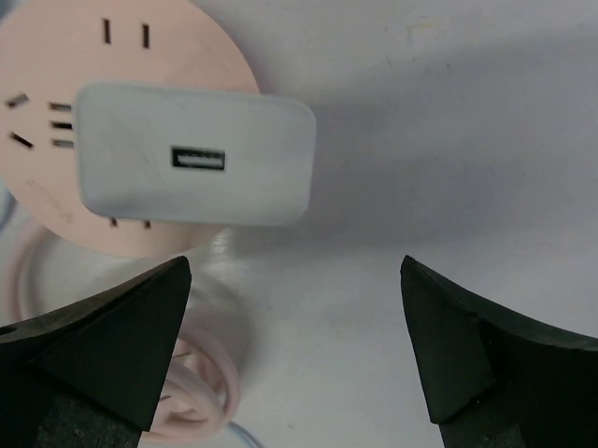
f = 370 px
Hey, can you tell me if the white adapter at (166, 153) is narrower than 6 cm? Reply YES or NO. YES
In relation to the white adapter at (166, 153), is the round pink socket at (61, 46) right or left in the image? left
